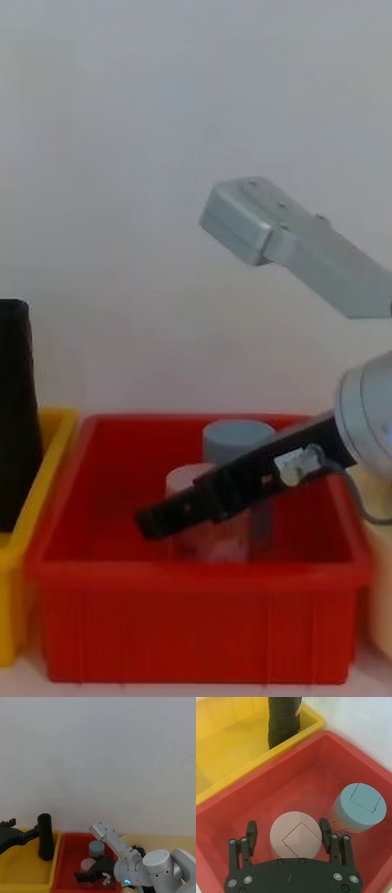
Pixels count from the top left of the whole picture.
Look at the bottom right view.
Measure how far the pink-lidded can at (295, 838) and pixel (262, 809) are from each other. (Unit: centimetres)
Answer: 11.0 centimeters.
Need depth of the pink-lidded can at (295, 838) from the camera. (Unit: centimetres)
Answer: 15.0 centimeters.
In this picture, how far from the camera is pixel (378, 879), in centimetres?
Answer: 15.1 centimeters.
What's farther from the viewpoint: pixel (209, 782) or pixel (339, 828)?
Answer: Pixel (209, 782).
